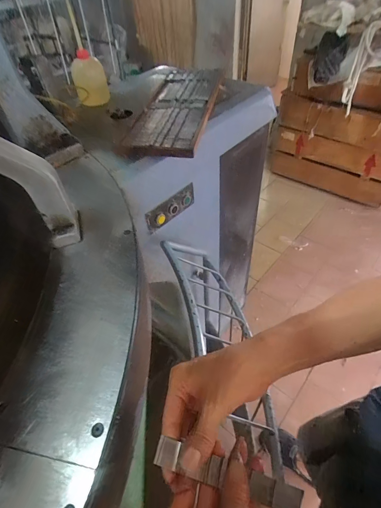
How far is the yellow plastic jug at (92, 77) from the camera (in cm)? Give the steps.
Endpoints: (80, 47), (97, 106)
Actual span: about 16.2 cm
Span in pixels = sqrt((97 - 80)^2 + (106 - 47)^2) = 61 px
Focal length: about 290 px
Depth = focal length * actual span / span in pixels = 290 * 16.2 / 61 = 77.0 cm
